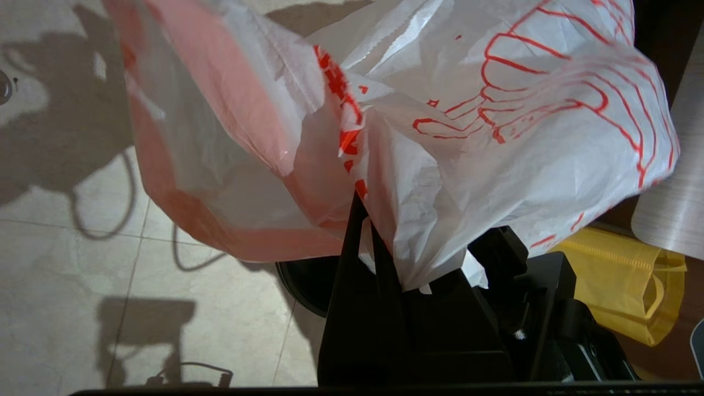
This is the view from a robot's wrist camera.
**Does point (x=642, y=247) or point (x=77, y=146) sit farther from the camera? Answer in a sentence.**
For point (x=642, y=247) versus point (x=77, y=146), the deeper object is point (x=642, y=247).

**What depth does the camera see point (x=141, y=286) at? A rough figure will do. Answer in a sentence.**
The photo places point (x=141, y=286) at a depth of 62 centimeters.

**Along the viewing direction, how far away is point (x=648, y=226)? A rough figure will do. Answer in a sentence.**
The depth of point (x=648, y=226) is 61 centimeters.

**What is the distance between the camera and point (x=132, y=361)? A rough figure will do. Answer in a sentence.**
Along the camera's viewing axis, point (x=132, y=361) is 64 centimeters out.

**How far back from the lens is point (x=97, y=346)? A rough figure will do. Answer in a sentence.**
Judging by eye, point (x=97, y=346) is 61 centimeters from the camera.

